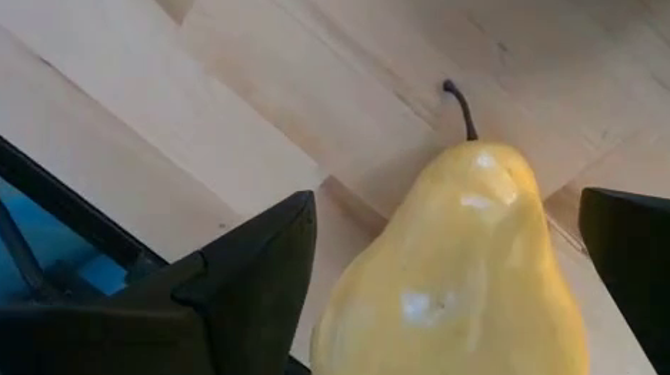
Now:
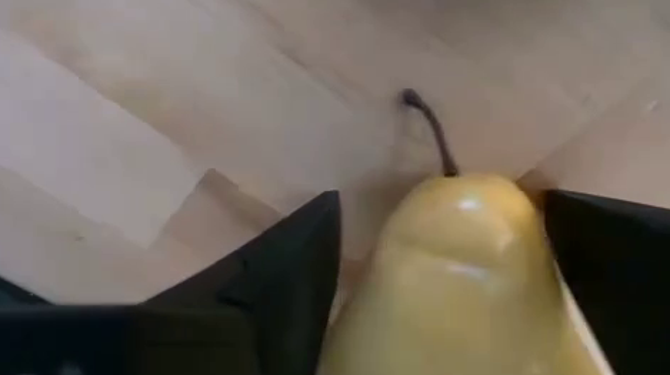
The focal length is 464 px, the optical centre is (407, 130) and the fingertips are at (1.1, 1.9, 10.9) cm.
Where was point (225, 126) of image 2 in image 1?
[346, 143]
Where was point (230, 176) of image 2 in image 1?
[343, 180]
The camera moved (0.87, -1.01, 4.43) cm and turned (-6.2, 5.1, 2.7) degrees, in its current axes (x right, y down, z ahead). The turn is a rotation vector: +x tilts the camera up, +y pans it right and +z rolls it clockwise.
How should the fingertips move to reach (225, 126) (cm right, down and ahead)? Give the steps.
Same point in image 1: (346, 143)
Lens distortion: small
With the camera's turn undone = (346, 143) rotated by (6.2, -5.1, -2.7) degrees = (303, 96)
Disparity in x = 303 - 225 = 78 px
Pixels from centre = 303 - 407 = -104 px
Depth = (focal length × move right - pixels from centre × move ahead) / disparity = (464 × 0.87 - (-104) × 4.43) / 78 = (403.68 - (-460.72)) / 78 = 864.4 / 78 = 11.1 cm
Right of the camera = (x - centre x) × depth / focal length = (225 - 407) × 11.1 / 464 = -4.4 cm
Down from the camera = (y - centre y) × depth / focal length = (126 - 130) × 11.1 / 464 = -0.1 cm
Offset = (right, down, depth) - fingertips = (-4.4, -0.1, 11.1) - (1.1, 1.9, 10.9) = (-5.5, -2.0, 0.2) cm
Would closing now pinch that exact spot? no
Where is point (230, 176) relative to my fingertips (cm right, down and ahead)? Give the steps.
Same point in image 1: (343, 180)
Lens distortion: small
With the camera's turn undone = (343, 180) rotated by (6.2, -5.1, -2.7) degrees = (302, 134)
Disparity in x = 302 - 230 = 72 px
Pixels from centre = 302 - 407 = -105 px
Depth = (focal length × move right - pixels from centre × move ahead) / disparity = (464 × 0.87 - (-105) × 4.43) / 72 = (403.68 - (-465.15)) / 72 = 868.83 / 72 = 12.1 cm
Right of the camera = (x - centre x) × depth / focal length = (230 - 407) × 12.1 / 464 = -4.6 cm
Down from the camera = (y - centre y) × depth / focal length = (176 - 130) × 12.1 / 464 = 1.2 cm
Offset = (right, down, depth) - fingertips = (-4.6, 1.2, 12.1) - (1.1, 1.9, 10.9) = (-5.7, -0.7, 1.2) cm
Would closing now pinch that exact spot? no
